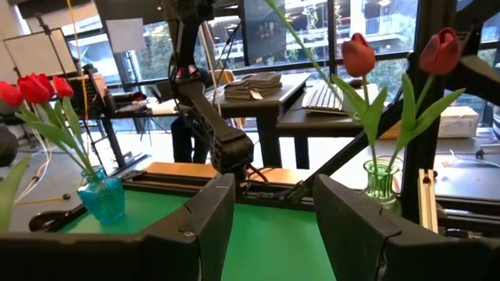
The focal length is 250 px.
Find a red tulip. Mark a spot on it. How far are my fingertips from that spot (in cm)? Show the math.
Where the fingertips would meet: at (275, 187), depth ≈ 11.0 cm
Red tulip: at (358, 53), depth ≈ 27.1 cm
Forward = object depth - fingertip depth = 27.1 - 11.0 = 16.1 cm
Right of the fingertips ≈ 10.4 cm
Down from the fingertips ≈ -11.6 cm
Total distance = sqrt(forward^2 + right^2 + down^2) = sqrt(16.1^2 + 10.4^2 + (-11.6)^2) = 22.4 cm
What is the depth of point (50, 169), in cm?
344.0
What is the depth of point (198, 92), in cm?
60.7
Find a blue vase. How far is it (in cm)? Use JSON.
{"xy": [101, 194], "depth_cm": 54.9}
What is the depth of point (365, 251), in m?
0.067
